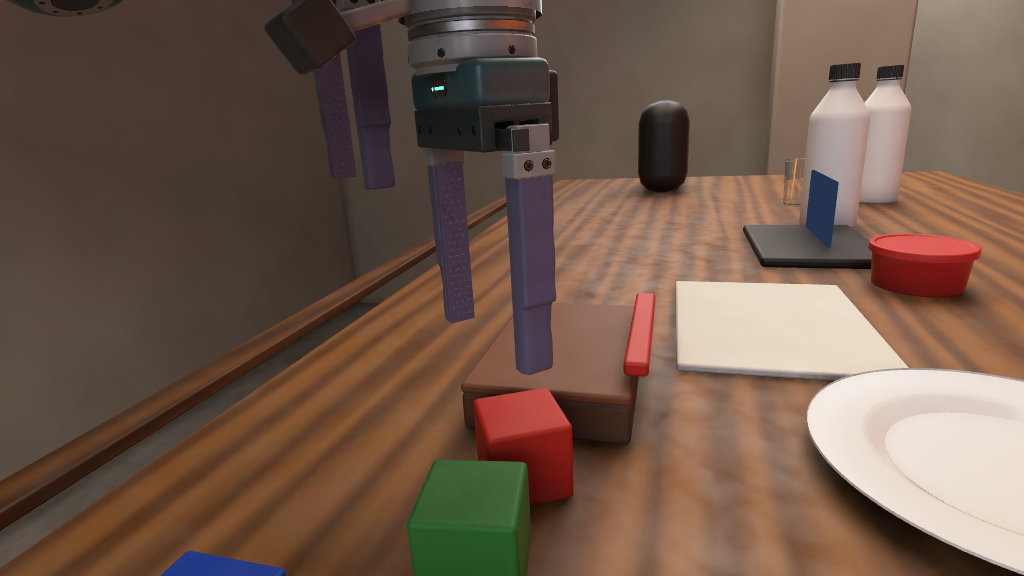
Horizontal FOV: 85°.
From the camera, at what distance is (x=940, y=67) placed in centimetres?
253.0

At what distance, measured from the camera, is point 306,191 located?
10.361 feet

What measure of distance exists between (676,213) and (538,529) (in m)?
0.94

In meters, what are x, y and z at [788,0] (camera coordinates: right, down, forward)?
(1.022, -1.062, 2.078)

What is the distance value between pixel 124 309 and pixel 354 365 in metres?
2.06

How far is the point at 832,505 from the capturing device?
1.038ft

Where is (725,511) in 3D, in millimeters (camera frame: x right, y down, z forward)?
(120, 126, 316)

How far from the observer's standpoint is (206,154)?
2.47 m

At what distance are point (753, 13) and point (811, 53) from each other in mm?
685

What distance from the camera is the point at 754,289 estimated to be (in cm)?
65.0

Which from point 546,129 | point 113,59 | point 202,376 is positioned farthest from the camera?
point 113,59

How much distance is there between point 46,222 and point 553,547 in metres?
2.22

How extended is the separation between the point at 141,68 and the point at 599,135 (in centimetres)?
207.3

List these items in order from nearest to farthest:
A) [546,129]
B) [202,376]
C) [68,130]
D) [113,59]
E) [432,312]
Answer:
[546,129], [202,376], [432,312], [68,130], [113,59]

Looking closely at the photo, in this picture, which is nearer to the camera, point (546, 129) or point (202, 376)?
point (546, 129)

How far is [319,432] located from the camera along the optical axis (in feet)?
1.38

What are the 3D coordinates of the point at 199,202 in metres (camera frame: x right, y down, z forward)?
(-1.358, -0.371, 2.443)

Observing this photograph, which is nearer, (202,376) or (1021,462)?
(1021,462)

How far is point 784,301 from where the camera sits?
0.61 m

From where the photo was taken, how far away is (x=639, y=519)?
1.031ft

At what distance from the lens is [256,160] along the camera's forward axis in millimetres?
2770

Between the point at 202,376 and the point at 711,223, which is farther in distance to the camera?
the point at 711,223

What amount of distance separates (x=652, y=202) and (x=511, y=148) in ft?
3.60
